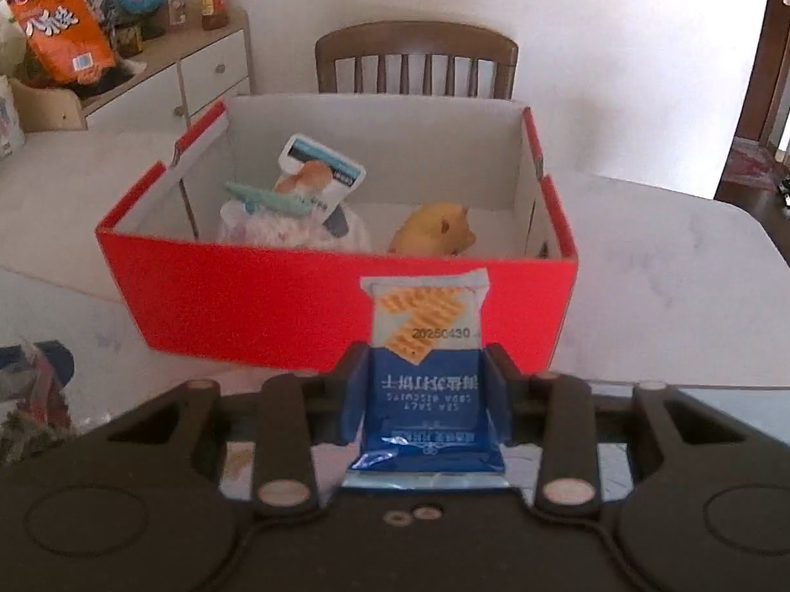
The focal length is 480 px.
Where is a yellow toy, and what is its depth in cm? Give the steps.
Pixel: (433, 231)
Edges: (397, 230), (471, 230)
Apparent size = 471 - 397 = 74 px
Actual size ≈ 5.8 cm
Depth = focal length × actual size / apparent size = 480 × 5.8 / 74 = 37.6 cm
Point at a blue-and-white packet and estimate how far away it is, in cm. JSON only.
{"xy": [323, 171], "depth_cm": 38.4}
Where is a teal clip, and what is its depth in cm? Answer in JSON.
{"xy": [274, 202], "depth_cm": 33.0}
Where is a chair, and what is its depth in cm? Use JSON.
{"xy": [417, 58], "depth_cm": 108.3}
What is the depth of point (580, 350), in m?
0.33
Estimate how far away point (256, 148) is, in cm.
43.0
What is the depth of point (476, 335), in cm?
15.1
